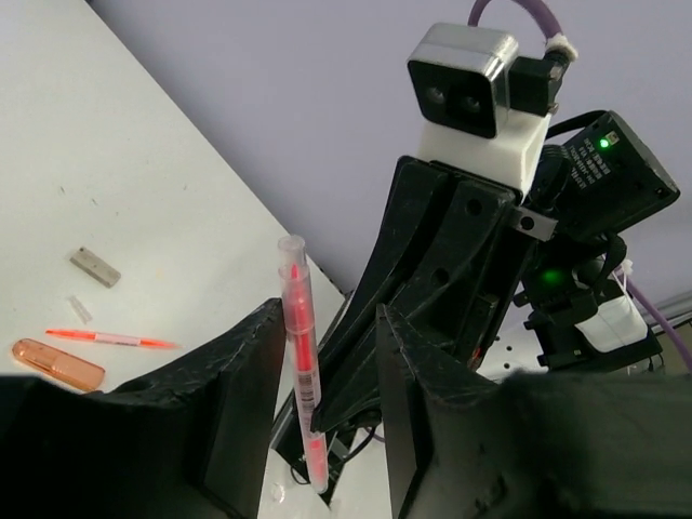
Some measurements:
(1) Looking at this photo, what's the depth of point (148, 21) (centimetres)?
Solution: 73.2 cm
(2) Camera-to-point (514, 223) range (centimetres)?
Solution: 18.8 cm
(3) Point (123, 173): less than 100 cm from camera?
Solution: yes
